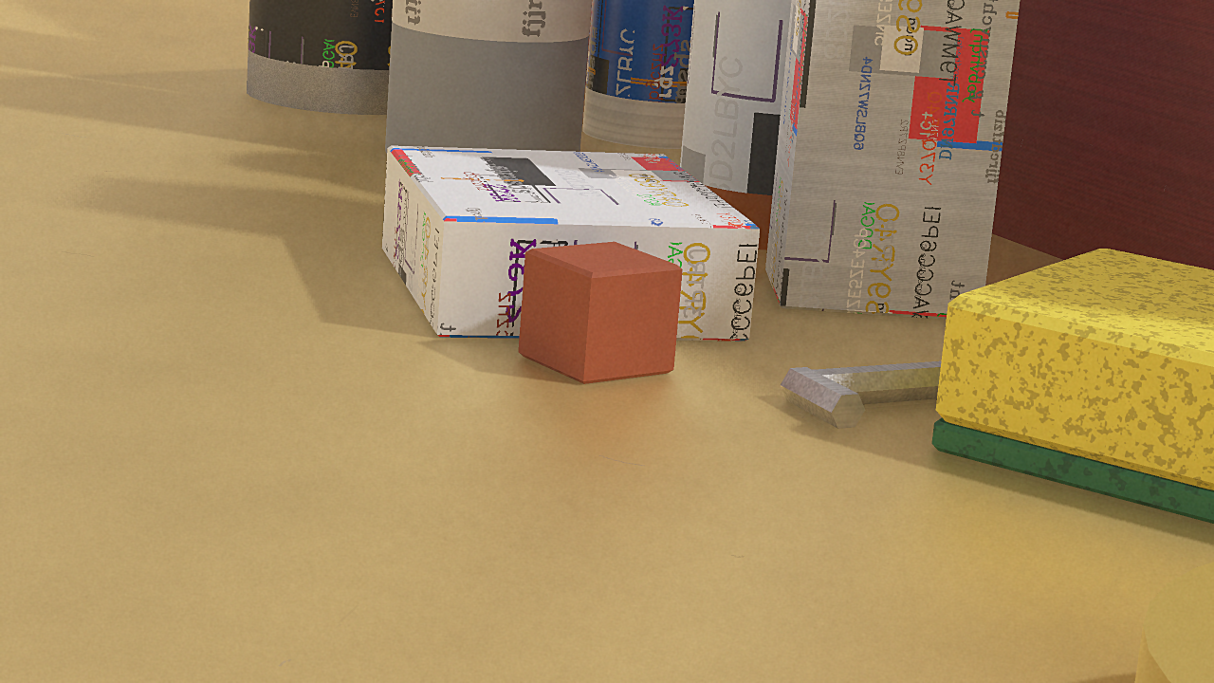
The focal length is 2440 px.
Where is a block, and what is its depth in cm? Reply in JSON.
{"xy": [599, 311], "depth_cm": 51.1}
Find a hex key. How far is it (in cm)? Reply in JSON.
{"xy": [858, 389], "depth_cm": 51.2}
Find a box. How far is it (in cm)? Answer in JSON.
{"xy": [558, 200], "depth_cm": 56.1}
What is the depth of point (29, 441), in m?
0.449
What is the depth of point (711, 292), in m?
0.553
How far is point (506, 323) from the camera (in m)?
0.544
